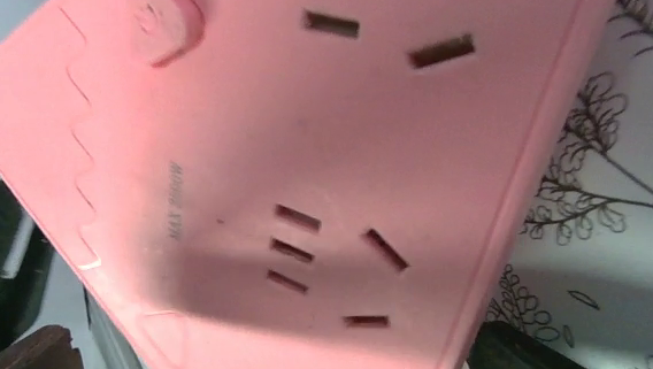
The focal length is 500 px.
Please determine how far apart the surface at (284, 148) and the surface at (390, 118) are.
The surface at (284, 148) and the surface at (390, 118) are 0.6 in apart.
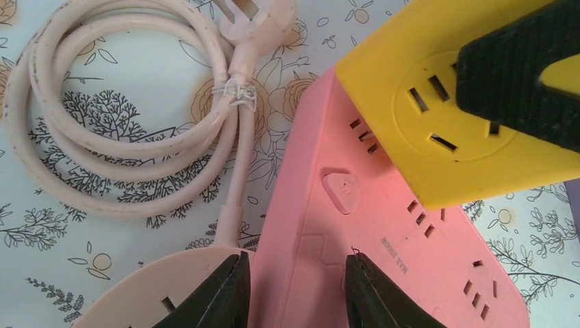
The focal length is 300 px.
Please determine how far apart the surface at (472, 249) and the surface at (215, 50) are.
The surface at (472, 249) and the surface at (215, 50) are 6.0 in apart.
